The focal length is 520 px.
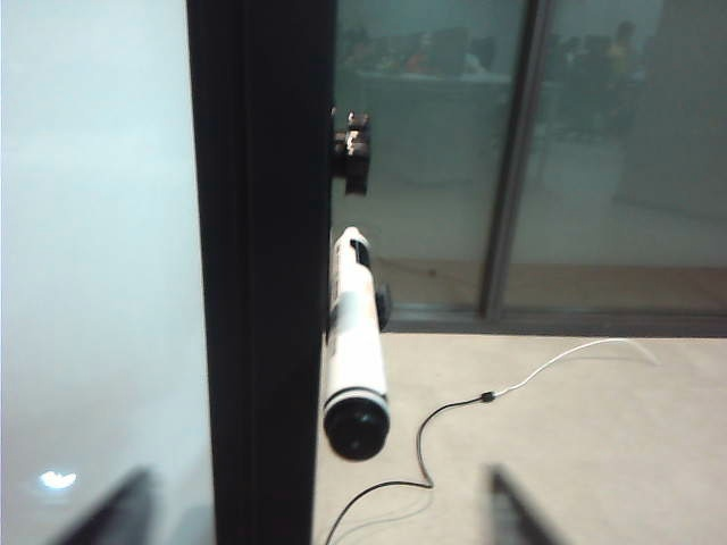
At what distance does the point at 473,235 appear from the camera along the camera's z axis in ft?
5.615

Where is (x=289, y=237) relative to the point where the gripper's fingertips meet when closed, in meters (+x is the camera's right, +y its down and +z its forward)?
(-0.013, -0.046, 0.042)

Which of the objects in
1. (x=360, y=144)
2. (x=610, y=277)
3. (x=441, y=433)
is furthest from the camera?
(x=610, y=277)

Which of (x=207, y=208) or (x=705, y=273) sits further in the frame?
(x=705, y=273)

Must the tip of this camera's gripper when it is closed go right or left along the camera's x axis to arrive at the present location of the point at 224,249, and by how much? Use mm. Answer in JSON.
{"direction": "left", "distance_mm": 32}

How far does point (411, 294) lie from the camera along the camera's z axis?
179.5cm

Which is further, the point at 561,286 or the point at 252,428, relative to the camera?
the point at 561,286

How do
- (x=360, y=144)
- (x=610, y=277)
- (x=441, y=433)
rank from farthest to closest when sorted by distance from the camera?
(x=610, y=277)
(x=441, y=433)
(x=360, y=144)

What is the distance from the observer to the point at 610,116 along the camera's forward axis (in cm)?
155.6

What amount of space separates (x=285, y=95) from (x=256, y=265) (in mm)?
45

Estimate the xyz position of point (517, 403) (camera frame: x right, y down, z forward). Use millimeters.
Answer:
(438, 395, 1541)

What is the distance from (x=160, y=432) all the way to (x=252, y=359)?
5.3 cm

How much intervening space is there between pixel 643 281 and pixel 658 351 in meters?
0.262

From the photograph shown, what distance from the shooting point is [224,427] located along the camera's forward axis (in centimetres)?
17.2

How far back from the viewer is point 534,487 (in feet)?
4.090

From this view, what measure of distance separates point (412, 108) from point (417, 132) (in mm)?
71

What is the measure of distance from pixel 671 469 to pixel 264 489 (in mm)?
1484

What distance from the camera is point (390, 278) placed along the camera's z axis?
1.763 metres

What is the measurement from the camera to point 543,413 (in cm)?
150.4

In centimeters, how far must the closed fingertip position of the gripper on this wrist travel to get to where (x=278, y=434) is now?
7.1

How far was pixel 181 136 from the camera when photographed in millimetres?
141

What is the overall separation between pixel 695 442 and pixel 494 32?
4.163ft

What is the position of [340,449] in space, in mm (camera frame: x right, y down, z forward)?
(-7, 40, 115)

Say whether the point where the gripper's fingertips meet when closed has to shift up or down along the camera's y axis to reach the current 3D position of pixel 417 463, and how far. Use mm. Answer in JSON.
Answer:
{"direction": "down", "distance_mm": 445}

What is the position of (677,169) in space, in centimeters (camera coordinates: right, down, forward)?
(97.4, -32.0, 164.4)

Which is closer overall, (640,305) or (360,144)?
(360,144)

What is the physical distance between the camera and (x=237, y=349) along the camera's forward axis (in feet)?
0.514
